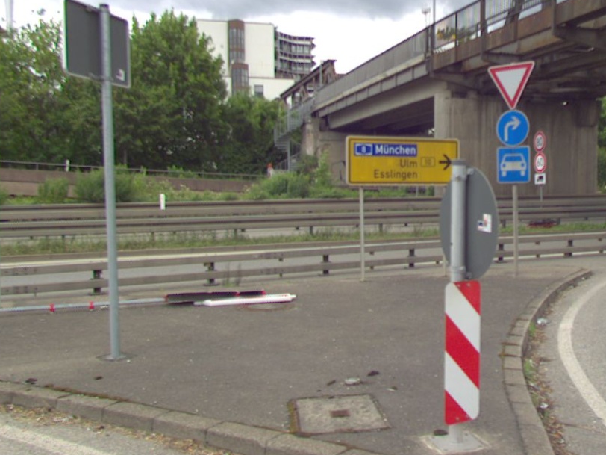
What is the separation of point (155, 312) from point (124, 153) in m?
43.4

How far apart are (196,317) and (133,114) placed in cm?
4522

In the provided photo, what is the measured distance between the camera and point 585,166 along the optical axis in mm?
34258

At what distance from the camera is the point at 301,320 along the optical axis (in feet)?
27.2

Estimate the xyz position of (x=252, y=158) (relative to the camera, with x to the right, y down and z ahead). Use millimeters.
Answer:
(-3753, -5173, 58606)

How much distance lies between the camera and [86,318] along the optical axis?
914 cm

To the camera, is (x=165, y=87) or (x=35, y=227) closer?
(x=35, y=227)

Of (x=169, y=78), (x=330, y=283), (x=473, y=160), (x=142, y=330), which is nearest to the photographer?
(x=473, y=160)

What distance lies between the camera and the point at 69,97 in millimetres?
60652

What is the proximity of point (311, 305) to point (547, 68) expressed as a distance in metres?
20.8

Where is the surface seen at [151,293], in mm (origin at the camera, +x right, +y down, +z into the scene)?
(-2415, 1033, 12435)

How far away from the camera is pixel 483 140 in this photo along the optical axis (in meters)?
32.5

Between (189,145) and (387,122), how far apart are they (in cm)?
1601

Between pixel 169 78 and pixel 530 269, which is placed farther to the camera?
pixel 169 78

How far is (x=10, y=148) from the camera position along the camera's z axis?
176 feet

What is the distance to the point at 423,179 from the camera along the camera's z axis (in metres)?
12.0

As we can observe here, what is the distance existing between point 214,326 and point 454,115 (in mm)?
25956

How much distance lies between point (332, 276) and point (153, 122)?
38082 mm

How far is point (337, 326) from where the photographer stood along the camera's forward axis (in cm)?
780

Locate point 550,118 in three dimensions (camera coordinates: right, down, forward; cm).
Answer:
(1152, -494, 3350)

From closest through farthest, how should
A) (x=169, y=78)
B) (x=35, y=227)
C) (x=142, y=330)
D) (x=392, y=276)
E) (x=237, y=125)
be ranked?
(x=142, y=330) → (x=392, y=276) → (x=35, y=227) → (x=169, y=78) → (x=237, y=125)

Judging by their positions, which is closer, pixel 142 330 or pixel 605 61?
pixel 142 330

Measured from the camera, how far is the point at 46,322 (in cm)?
894
